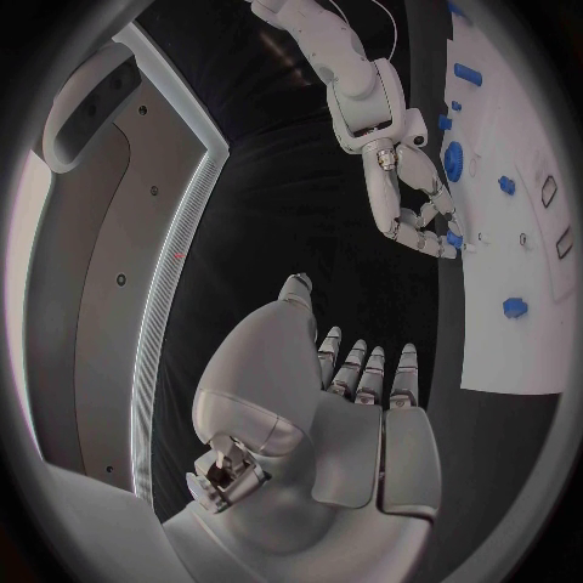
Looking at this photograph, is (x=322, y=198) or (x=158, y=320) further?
(x=158, y=320)

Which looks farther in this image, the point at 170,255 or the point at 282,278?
the point at 170,255

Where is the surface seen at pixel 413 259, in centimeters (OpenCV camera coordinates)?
(45.5, -10.1, 53.7)

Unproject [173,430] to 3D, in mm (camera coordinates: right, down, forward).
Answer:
(-823, 751, 800)

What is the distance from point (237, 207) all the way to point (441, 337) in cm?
123.0

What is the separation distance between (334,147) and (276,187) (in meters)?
0.43

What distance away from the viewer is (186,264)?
119.0 cm

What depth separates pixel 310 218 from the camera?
79.9cm

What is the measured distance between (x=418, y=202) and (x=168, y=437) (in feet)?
6.09

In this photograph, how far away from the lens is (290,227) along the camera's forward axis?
2.729 ft

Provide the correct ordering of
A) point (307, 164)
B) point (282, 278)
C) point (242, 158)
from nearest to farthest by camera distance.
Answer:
point (282, 278), point (307, 164), point (242, 158)

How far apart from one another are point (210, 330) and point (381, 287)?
873 millimetres

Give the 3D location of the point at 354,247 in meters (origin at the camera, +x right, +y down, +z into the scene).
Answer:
(0.247, -0.150, 0.659)

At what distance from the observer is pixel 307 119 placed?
44.08 inches

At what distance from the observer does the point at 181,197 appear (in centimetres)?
114.9

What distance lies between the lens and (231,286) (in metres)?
0.89

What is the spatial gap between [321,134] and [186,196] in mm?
1167

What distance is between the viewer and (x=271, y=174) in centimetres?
105.0

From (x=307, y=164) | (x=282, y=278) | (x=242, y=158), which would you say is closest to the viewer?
(x=282, y=278)

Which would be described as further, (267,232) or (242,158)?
(242,158)

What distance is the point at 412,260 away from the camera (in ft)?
1.77

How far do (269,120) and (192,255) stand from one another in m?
1.19

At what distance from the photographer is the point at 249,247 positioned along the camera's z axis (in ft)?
3.01
